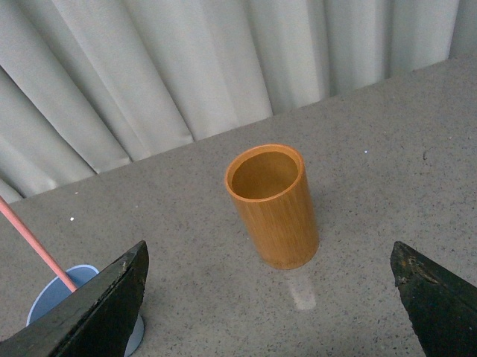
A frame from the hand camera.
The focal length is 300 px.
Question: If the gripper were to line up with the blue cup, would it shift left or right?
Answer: Left

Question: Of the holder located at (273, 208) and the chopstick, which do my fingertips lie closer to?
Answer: The holder

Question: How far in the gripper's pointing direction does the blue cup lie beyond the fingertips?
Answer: 4.9 in

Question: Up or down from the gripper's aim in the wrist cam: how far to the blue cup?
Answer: Down 7.3 in

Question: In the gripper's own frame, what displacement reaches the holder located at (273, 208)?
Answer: Right 1.0 in, down 3.7 in and forward 6.2 in

